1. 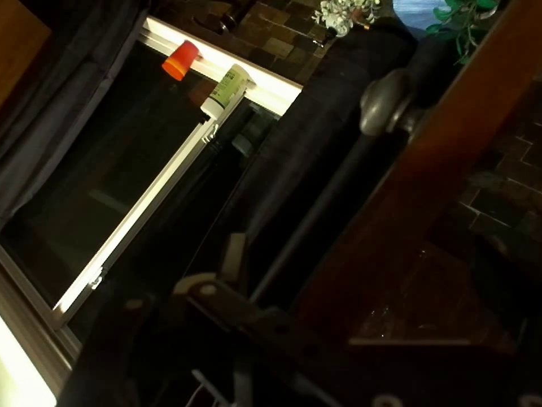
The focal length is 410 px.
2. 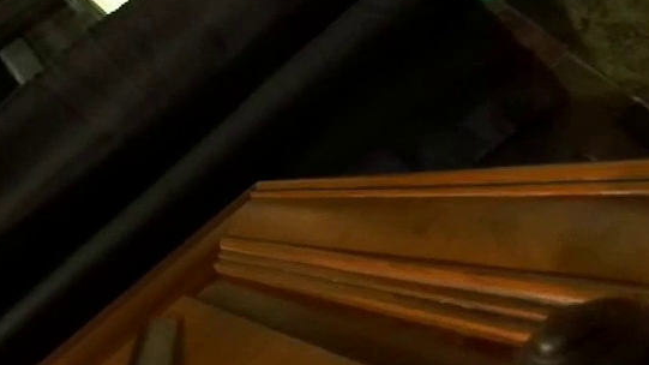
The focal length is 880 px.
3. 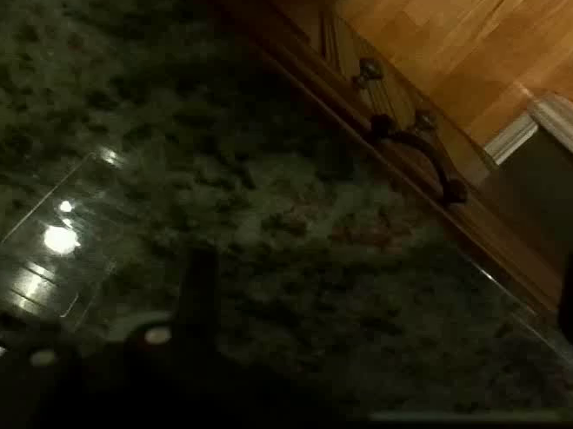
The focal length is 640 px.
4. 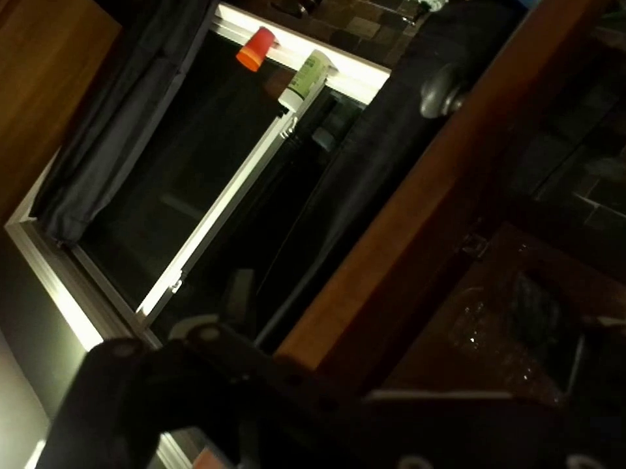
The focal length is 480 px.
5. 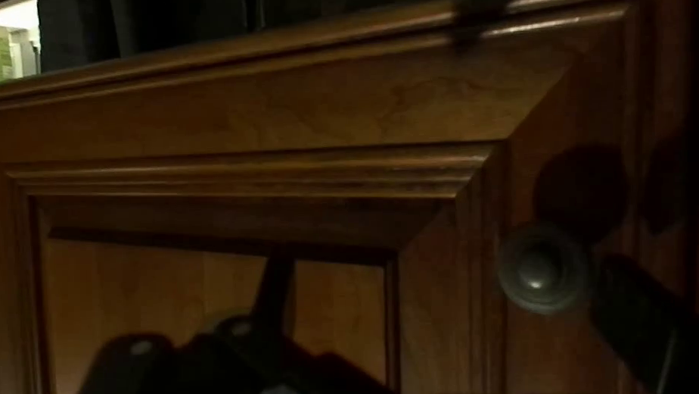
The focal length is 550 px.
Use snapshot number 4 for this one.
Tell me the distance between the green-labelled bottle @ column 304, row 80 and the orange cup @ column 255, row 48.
24 cm
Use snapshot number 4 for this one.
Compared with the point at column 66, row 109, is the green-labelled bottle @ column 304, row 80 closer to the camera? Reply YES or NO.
YES
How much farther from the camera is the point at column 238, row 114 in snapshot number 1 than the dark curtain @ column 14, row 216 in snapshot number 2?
48 cm
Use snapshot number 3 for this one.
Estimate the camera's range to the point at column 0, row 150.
37 cm
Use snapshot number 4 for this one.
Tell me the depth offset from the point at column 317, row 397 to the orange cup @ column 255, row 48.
138 cm
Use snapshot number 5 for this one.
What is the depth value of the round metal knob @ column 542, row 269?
16 cm
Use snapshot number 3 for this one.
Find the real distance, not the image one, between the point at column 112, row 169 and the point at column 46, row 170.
4 cm
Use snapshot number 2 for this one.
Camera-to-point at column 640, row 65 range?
103 cm
